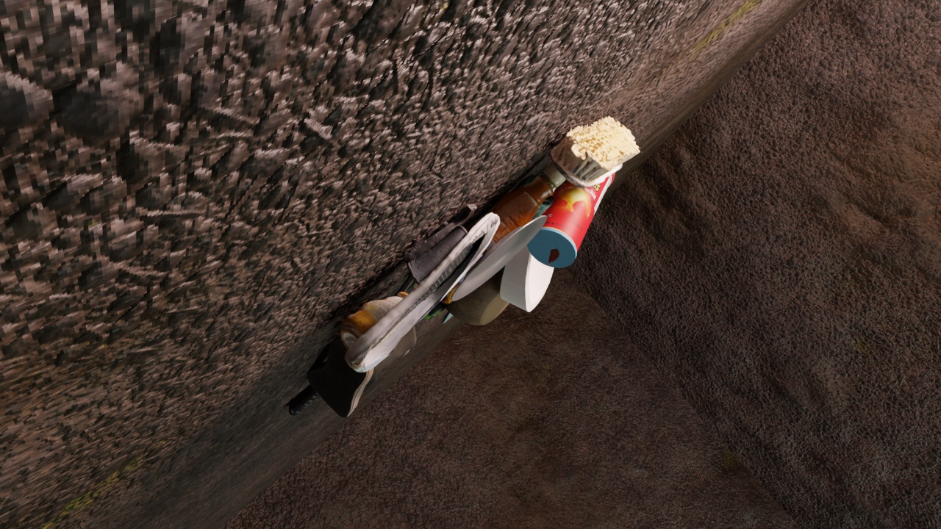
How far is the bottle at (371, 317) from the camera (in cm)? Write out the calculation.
Edges: (344, 345), (405, 292)
True span across the view: about 10.9 cm
Apparent span = sqrt((405 - 344)^2 + (345 - 292)^2) = 81 px
Focal length: about 670 px
Distance = focal length * true span / apparent span = 670 * 10.9 / 81 = 90.2 cm
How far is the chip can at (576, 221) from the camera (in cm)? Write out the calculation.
Edges: (609, 175), (565, 267)
True span across the view: about 17.0 cm
Apparent span = sqrt((609 - 565)^2 + (267 - 175)^2) = 102 px
Distance = focal length * true span / apparent span = 670 * 17.0 / 102 = 111.7 cm
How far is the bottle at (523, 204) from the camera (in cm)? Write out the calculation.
Edges: (553, 165), (494, 244)
True span across the view: about 14.4 cm
Apparent span = sqrt((553 - 494)^2 + (244 - 165)^2) = 99 px
Distance = focal length * true span / apparent span = 670 * 14.4 / 99 = 97.5 cm
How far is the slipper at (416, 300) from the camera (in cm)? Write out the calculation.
Edges: (350, 367), (500, 221)
True span across the view: about 26.0 cm
Apparent span = sqrt((500 - 350)^2 + (367 - 221)^2) = 209 px
Distance = focal length * true span / apparent span = 670 * 26.0 / 209 = 83.3 cm
